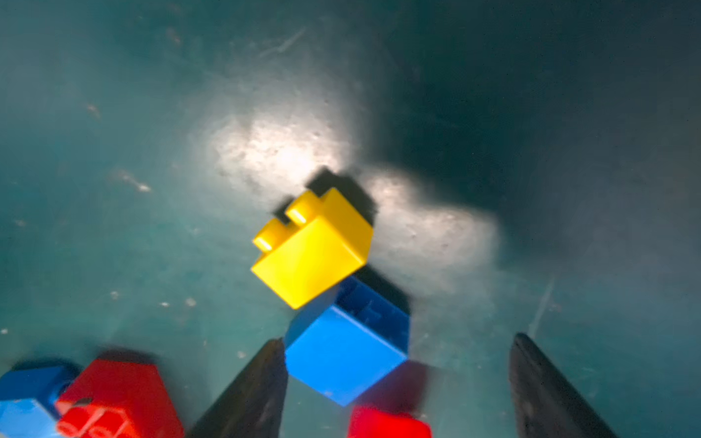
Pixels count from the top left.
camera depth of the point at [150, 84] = 10 cm
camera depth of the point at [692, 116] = 7 cm
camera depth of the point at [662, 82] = 7 cm
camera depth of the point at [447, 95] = 8 cm
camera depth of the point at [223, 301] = 15 cm
